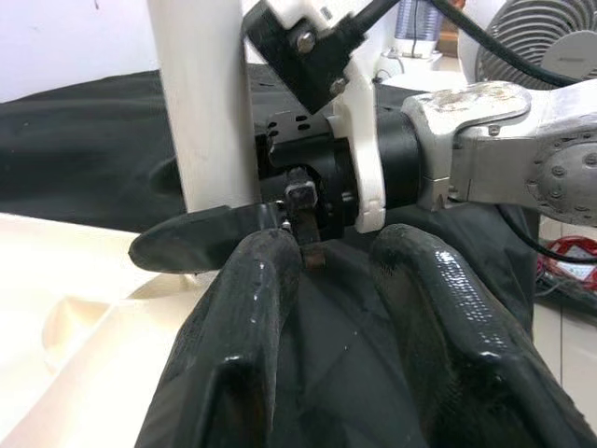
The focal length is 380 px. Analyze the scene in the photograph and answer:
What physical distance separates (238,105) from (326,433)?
153 millimetres

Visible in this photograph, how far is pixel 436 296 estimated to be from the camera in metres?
0.065

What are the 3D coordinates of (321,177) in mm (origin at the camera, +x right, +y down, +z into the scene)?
(9, -20, 161)

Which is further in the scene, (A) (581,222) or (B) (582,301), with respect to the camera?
(B) (582,301)

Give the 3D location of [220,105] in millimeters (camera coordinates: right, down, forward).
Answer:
(-31, -46, 146)

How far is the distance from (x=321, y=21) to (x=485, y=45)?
0.290 ft

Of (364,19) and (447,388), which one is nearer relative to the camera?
(447,388)

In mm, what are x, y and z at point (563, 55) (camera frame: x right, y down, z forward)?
(251, -161, 356)

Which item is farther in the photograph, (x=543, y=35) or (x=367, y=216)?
(x=543, y=35)

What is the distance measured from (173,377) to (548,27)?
435 millimetres

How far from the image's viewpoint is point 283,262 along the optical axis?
0.282 ft

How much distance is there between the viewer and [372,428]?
0.589 feet

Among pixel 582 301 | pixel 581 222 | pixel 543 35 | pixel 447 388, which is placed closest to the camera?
pixel 447 388

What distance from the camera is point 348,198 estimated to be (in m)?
0.164

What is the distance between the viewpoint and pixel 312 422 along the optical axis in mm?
182

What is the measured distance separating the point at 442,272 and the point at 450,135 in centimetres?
11.2

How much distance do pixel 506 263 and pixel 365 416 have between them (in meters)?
0.175

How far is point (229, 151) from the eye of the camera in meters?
0.155

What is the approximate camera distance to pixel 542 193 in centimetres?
16.9

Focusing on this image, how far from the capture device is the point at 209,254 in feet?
0.502

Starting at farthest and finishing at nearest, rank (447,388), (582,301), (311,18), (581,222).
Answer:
(582,301), (581,222), (311,18), (447,388)

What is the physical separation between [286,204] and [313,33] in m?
0.065

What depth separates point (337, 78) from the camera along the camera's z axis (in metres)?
0.137
